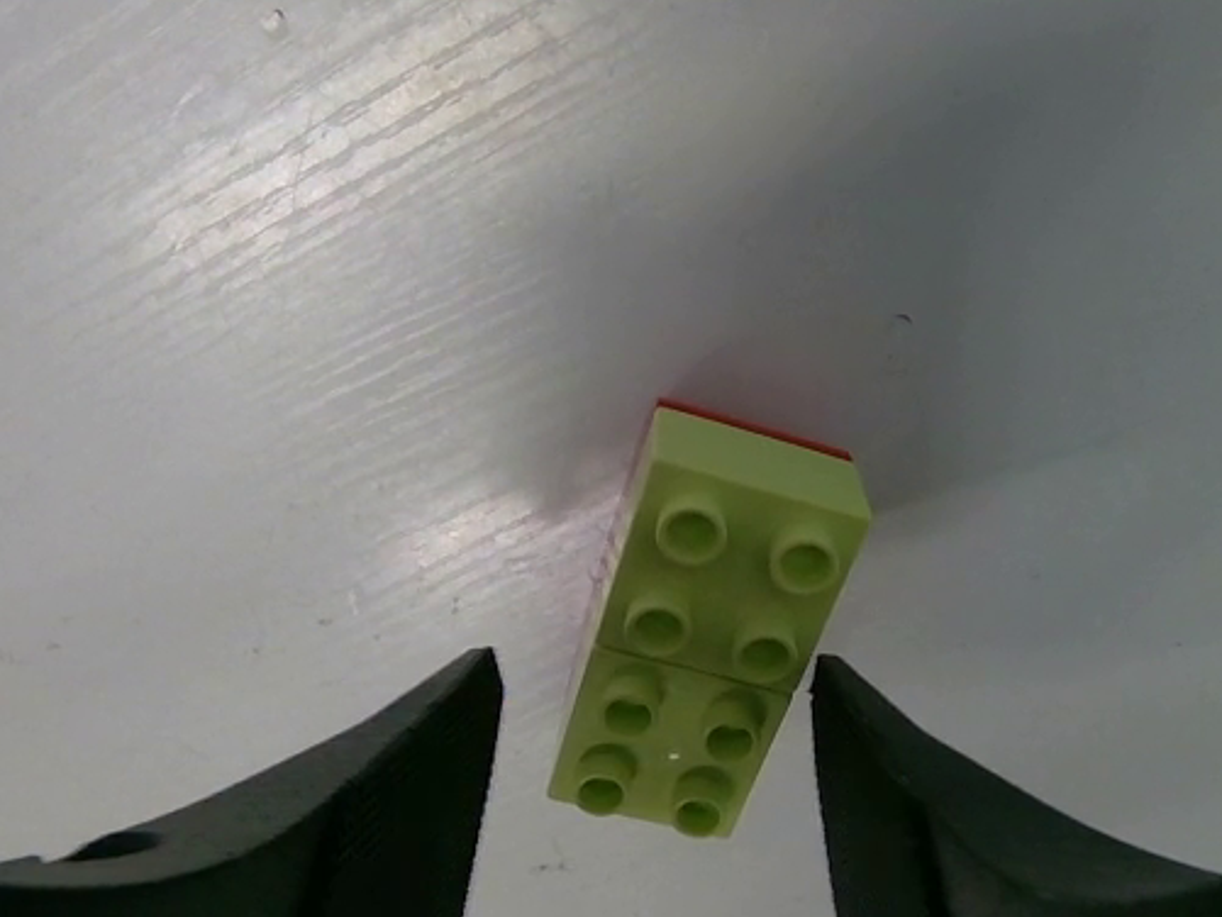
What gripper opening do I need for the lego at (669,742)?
Best guess: 30 millimeters.
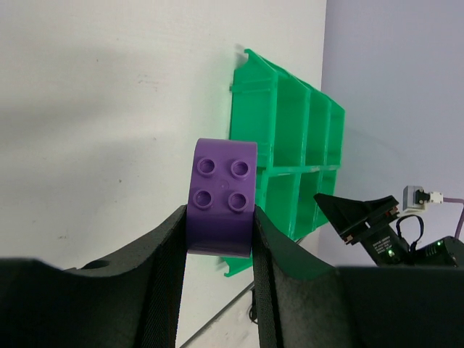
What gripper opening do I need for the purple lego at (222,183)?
Best guess: 30 millimeters.
